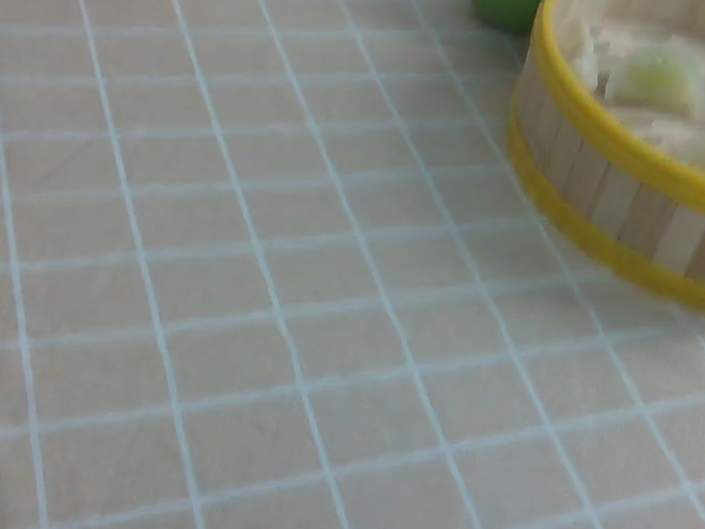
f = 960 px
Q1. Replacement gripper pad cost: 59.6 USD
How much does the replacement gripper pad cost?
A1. 59.6 USD

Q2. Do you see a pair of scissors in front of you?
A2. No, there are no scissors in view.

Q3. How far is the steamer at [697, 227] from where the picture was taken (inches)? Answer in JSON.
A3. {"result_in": 17.2}

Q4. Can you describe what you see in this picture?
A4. A pale surface with a light blue grid pattern fills most of the view, with a round yellow-rimmed basket holding something whitish-green at the right and part of a green object at the top edge.

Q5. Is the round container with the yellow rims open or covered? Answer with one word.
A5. Open

